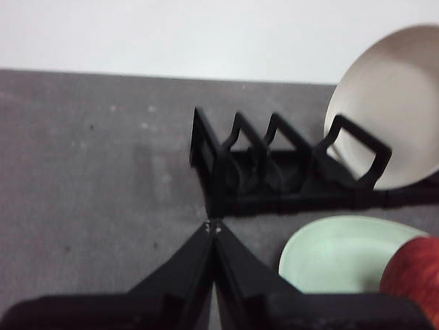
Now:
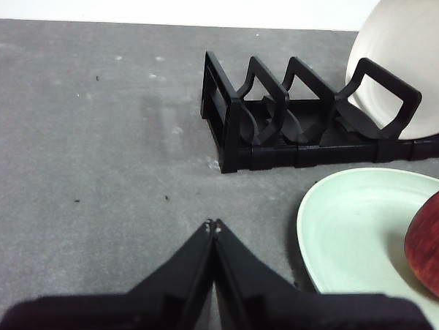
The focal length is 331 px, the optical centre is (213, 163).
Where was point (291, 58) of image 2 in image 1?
[273, 113]
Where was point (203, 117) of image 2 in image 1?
[192, 166]
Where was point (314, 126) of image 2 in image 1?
[295, 177]
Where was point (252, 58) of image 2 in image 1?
[237, 114]
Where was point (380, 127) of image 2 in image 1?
[357, 178]
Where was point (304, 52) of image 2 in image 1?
[287, 104]
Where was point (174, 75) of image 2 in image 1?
[165, 125]
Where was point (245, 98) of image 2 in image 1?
[231, 149]
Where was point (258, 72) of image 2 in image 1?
[242, 127]
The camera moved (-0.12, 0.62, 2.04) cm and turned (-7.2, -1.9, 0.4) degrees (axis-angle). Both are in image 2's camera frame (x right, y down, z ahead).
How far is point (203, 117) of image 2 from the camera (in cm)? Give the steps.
Same point in image 1: (192, 166)
Lens distortion: small
Corrected for the turn = (192, 166) rotated by (7.2, 1.9, -0.4) degrees = (203, 124)
Shift in y = 124 − 117 = 7 px, too small to triangulate
Depth ≈ 39.9 cm
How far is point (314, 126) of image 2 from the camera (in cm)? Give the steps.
Same point in image 1: (295, 177)
Lens distortion: small
Corrected for the turn = (295, 177) rotated by (7.2, 1.9, -0.4) degrees = (307, 135)
Shift in y = 135 − 126 = 9 px, too small to triangulate
Depth ≈ 33.6 cm
